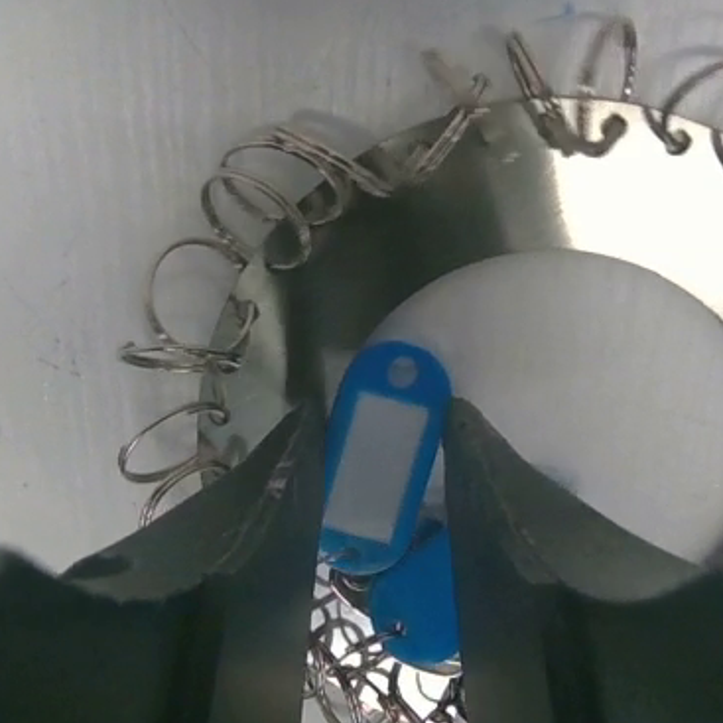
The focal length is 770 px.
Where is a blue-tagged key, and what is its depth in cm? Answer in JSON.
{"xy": [385, 428], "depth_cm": 14.2}
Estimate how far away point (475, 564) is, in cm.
9.2
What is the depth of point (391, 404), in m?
0.142
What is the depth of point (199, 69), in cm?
13.7
